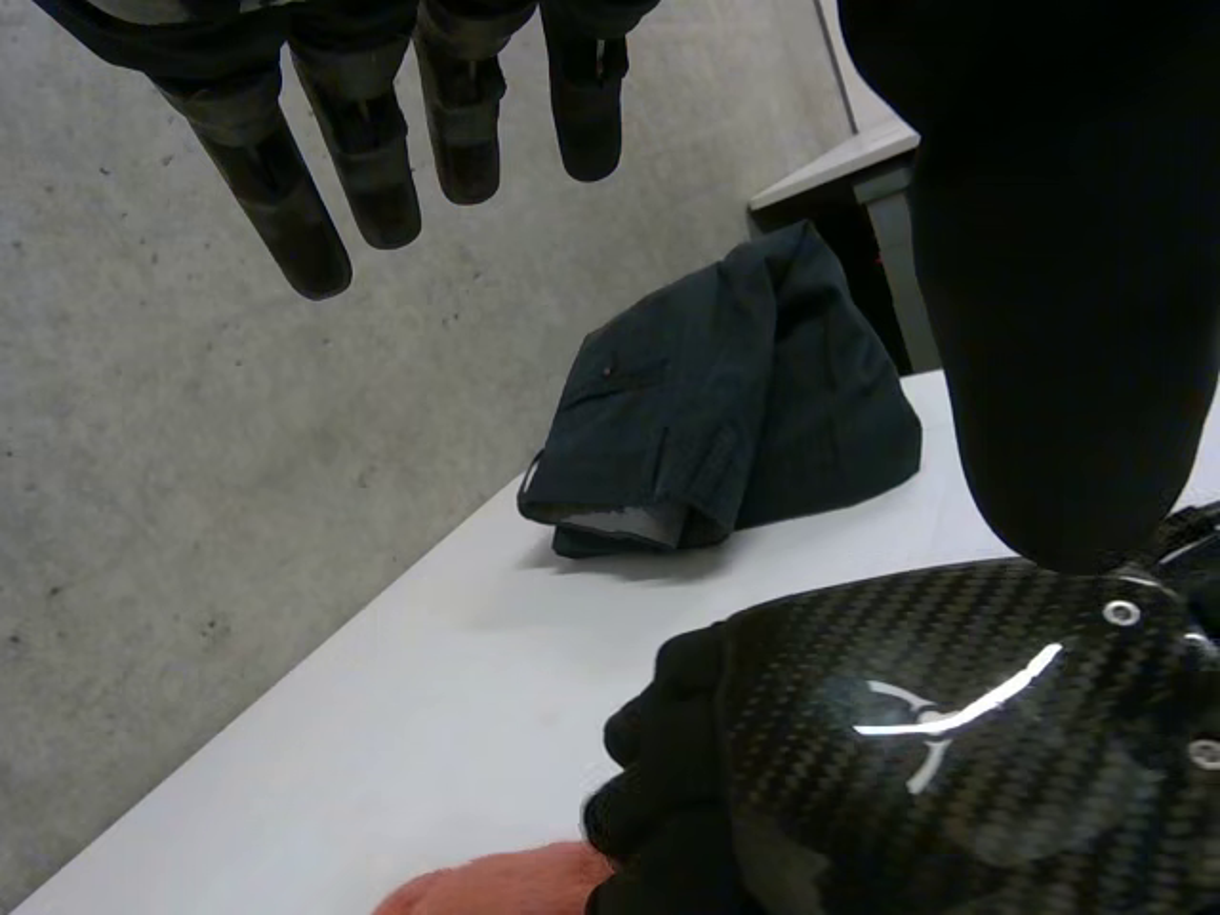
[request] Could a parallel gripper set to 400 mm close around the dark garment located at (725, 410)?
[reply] Yep.
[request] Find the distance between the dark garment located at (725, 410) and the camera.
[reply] Around 500 mm.
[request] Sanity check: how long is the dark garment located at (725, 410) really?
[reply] About 308 mm, I think.
